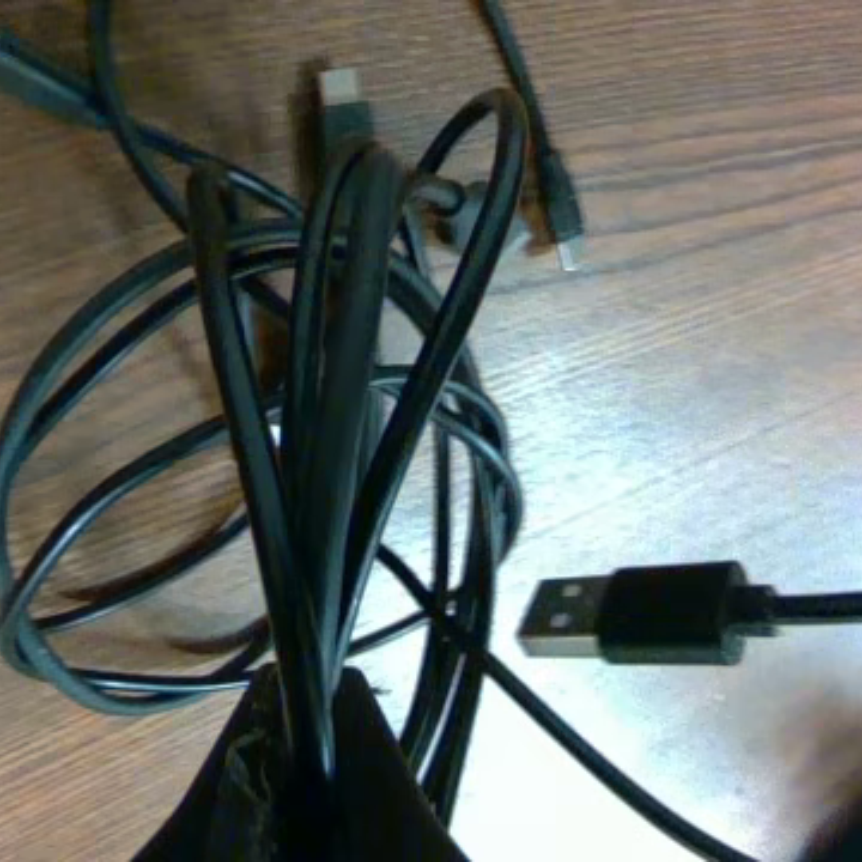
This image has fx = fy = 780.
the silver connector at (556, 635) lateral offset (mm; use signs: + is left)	-33
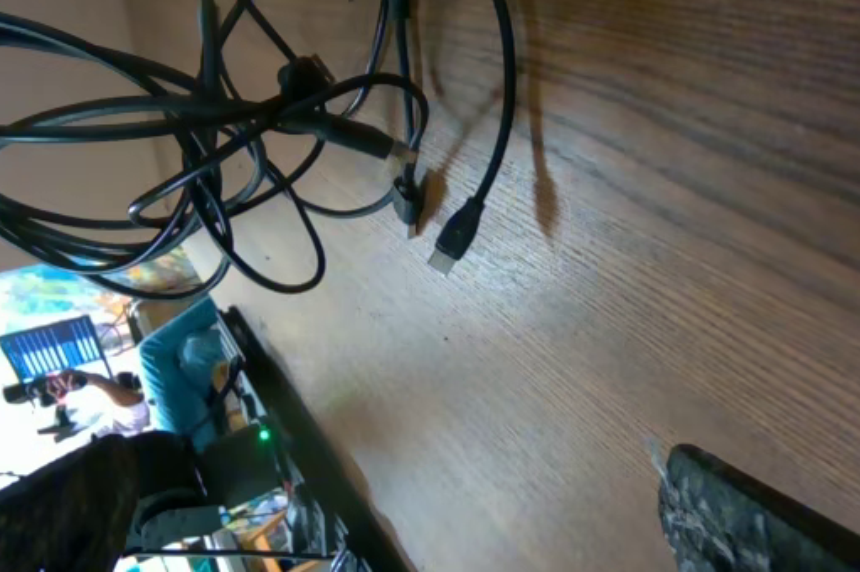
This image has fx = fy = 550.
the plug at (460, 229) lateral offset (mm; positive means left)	-21
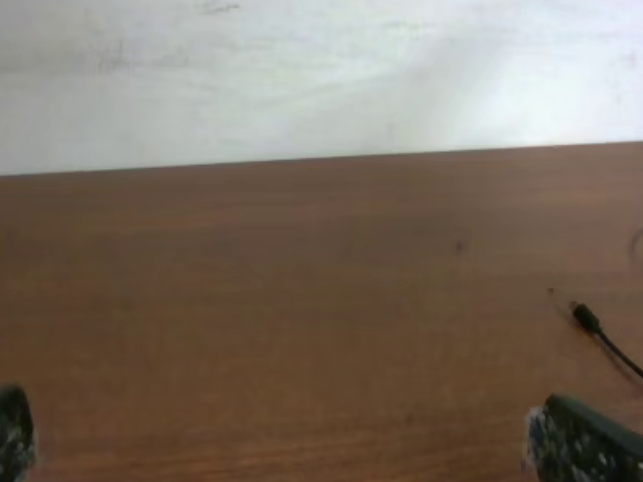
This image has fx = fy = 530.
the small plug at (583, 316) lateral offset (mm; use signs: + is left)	-197
